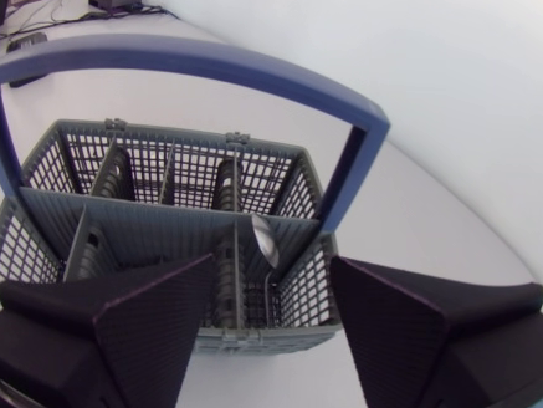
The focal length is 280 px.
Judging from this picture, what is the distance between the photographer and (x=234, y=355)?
0.223 meters

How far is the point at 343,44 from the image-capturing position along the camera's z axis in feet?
1.576

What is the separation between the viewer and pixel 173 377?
79mm

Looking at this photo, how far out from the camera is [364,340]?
0.084m

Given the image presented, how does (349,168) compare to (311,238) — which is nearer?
(349,168)

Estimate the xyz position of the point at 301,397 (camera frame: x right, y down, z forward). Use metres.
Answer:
(0.026, 0.175, 0.211)

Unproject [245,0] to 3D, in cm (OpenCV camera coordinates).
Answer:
(-6.5, -48.2, 54.5)

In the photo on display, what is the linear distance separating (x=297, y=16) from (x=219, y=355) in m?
0.606

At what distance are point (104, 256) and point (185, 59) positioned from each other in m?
0.152

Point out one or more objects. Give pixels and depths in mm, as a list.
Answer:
- spoon (264, 243): 172 mm

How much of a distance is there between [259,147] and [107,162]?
12.0 centimetres

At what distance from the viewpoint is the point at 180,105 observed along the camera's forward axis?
1.372 ft

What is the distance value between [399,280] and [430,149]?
20.14 inches

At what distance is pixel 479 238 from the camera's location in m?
0.419

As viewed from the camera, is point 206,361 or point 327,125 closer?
point 206,361

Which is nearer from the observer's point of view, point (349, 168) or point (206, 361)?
point (349, 168)

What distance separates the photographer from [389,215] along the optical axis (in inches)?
15.21

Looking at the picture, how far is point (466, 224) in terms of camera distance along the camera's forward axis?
0.430 metres
